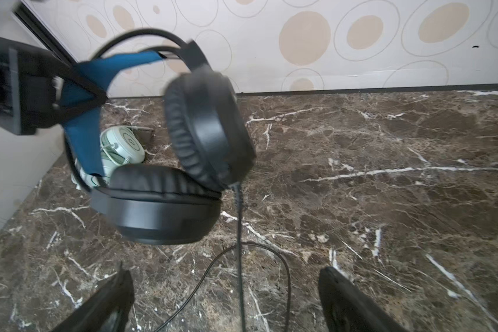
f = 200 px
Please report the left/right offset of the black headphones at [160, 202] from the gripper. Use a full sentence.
Compared with the fingertips, the black headphones at [160, 202] sit off to the side by 0.046 m left.
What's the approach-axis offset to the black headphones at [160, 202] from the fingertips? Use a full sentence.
Ignoring sideways offset, the black headphones at [160, 202] are ahead of the fingertips along the gripper's pointing direction by 0.053 m.
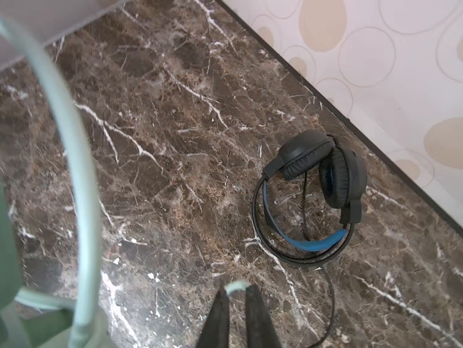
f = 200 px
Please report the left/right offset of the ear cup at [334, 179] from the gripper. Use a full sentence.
Compared with the fingertips, the ear cup at [334, 179] sits off to the side by 0.163 m right.
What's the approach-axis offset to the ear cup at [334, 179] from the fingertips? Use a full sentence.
Ignoring sideways offset, the ear cup at [334, 179] is ahead of the fingertips along the gripper's pointing direction by 0.240 m.
